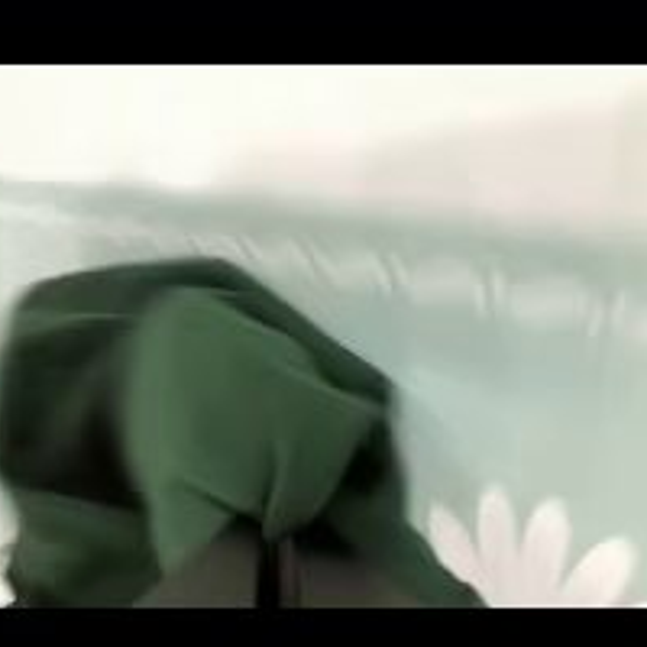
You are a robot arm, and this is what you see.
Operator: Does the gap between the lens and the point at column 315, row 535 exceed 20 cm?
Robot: No
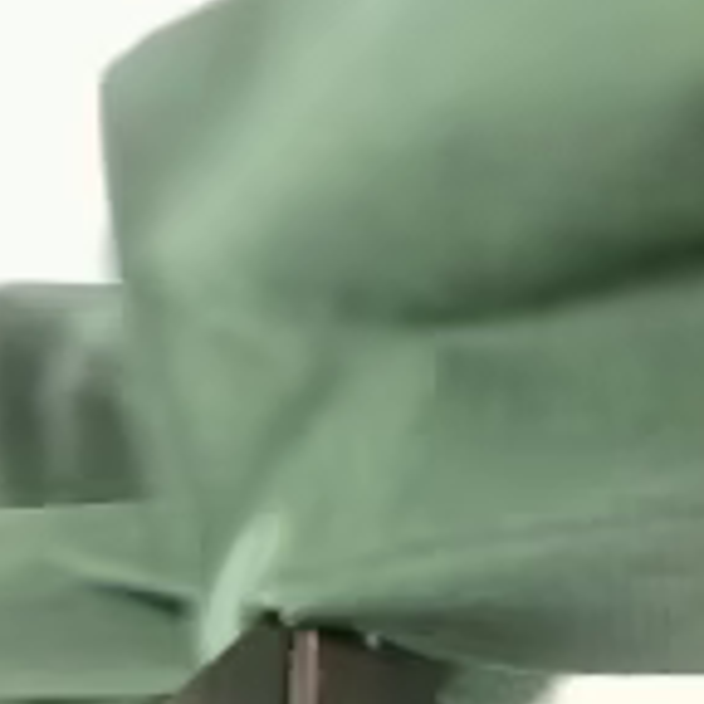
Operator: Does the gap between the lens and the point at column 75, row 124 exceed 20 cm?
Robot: Yes
